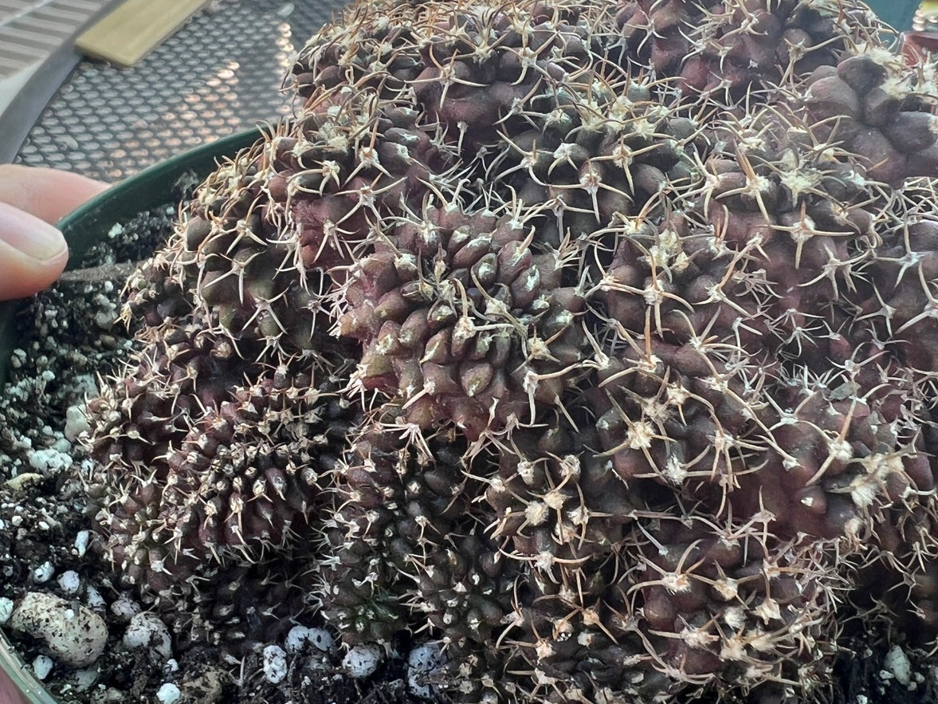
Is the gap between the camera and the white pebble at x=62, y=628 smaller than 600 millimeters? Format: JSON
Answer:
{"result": true}
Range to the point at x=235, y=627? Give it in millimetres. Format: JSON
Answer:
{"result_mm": 296}
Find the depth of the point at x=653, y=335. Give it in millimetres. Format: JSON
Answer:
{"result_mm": 257}
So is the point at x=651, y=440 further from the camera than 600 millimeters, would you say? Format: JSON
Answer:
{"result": false}
